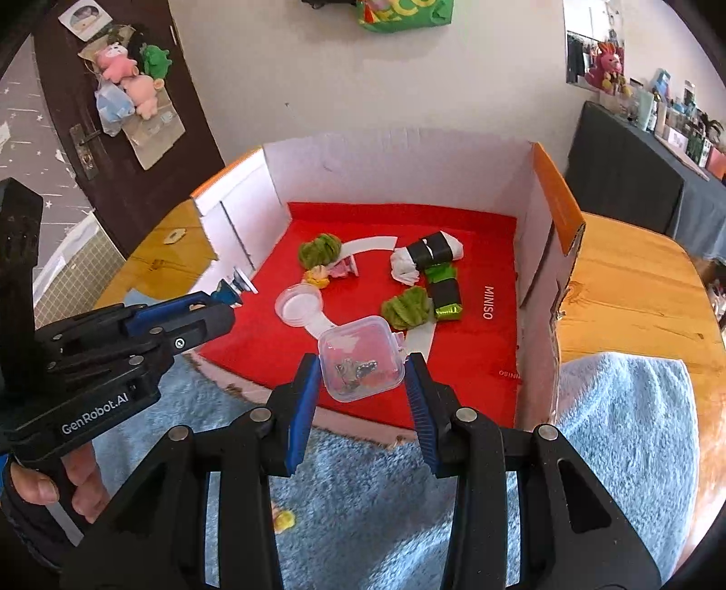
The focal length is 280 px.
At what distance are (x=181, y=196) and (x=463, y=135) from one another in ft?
4.710

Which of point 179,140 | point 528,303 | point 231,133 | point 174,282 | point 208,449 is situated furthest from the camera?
point 231,133

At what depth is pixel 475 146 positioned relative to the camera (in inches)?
7.93

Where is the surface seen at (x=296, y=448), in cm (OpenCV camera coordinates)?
(-1.9, 4.6, 7.1)

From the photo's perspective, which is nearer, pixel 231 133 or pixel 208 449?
pixel 208 449

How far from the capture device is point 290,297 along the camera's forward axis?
9.74 inches

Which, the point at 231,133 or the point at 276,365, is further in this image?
the point at 231,133

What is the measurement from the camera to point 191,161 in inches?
46.19

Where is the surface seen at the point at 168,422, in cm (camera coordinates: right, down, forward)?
(-17.0, 11.7, 18.3)

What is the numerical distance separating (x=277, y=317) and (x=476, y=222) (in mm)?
207

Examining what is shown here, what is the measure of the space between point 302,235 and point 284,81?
3.707 feet

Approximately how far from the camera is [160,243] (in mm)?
410

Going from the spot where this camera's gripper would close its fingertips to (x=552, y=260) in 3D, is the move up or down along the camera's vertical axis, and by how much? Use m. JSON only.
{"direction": "up", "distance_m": 0.055}

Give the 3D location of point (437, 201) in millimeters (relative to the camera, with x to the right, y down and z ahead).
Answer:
(74, -86, 255)

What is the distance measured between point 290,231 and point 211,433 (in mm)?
281

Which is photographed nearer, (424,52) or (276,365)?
(276,365)

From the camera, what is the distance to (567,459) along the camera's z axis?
5.0 cm

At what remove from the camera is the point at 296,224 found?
32.8 centimetres

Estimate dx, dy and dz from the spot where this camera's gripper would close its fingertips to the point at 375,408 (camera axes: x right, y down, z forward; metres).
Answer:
(0.008, 0.039, 0.039)

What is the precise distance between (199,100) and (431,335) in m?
1.672

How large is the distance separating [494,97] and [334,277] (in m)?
1.084

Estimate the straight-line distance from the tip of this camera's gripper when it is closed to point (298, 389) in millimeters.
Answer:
45

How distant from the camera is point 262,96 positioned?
3.430ft

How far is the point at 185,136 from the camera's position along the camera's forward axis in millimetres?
1078

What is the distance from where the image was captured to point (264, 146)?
26.4 cm

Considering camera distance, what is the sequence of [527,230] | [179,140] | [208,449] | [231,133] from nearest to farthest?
[208,449] → [527,230] → [179,140] → [231,133]

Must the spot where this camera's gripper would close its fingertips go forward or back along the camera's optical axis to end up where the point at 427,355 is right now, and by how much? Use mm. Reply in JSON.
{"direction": "forward", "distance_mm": 60}
